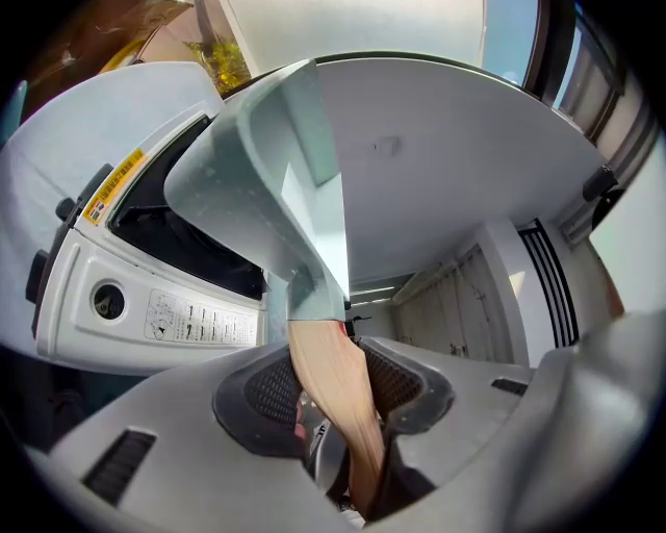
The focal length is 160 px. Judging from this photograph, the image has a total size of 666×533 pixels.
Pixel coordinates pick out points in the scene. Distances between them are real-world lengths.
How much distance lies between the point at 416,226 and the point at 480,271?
4.074 ft

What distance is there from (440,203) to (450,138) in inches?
19.61

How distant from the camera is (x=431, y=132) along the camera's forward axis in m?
0.51

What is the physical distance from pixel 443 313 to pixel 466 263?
47.41 inches

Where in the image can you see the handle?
(328, 385)

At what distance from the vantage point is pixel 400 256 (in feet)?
5.53

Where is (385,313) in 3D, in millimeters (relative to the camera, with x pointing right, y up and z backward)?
(1801, -1700, -5182)

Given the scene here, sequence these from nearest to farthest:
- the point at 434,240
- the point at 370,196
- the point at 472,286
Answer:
the point at 370,196 < the point at 434,240 < the point at 472,286

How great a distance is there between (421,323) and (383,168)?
3.96 meters

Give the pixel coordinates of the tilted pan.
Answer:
[271, 178]

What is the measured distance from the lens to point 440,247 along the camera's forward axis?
158.8 centimetres

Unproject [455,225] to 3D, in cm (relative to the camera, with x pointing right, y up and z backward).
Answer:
(111.8, 36.6, -121.3)

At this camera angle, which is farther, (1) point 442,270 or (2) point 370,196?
(1) point 442,270

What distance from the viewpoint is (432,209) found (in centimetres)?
100.8

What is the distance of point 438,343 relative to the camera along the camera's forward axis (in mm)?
2694

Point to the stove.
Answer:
(136, 281)

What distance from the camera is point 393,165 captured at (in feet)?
2.22

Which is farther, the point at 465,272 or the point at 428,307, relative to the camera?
the point at 428,307

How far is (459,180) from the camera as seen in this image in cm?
75.7

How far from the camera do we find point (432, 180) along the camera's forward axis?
0.77m
